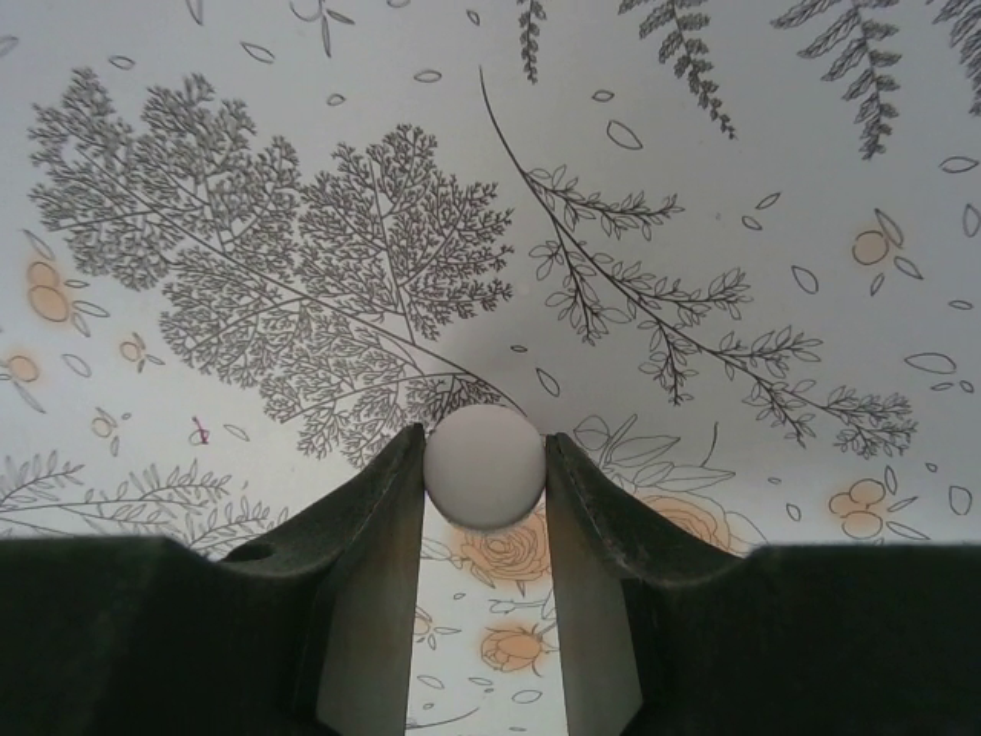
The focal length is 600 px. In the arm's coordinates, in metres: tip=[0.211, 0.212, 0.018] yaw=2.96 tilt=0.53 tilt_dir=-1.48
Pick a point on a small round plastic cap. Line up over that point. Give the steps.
Small round plastic cap: at (486, 465)
Going straight down, the gripper lands at: (486, 443)
Error right in the image: about 0.003 m
Error up in the image: about 0.002 m
Image right, in the arm's axes = (cos(yaw), sin(yaw)) = (cos(2.96), sin(2.96)) = (-0.984, 0.181)
Image up, in the arm's axes = (-sin(yaw), cos(yaw)) = (-0.181, -0.984)
Move = error right * image right + error up * image up = 0.003 * (-0.984, 0.181) + 0.002 * (-0.181, -0.984) = (-0.003, -0.001) m
New position = tip + move = (0.211, 0.212) + (-0.003, -0.001) = (0.208, 0.211) m
Distance to move = sqrt((-0.003)^2 + (-0.001)^2) = 0.003 m
Lined up to begin with (within 0.02 m)? 0.003 < 0.02, so yes
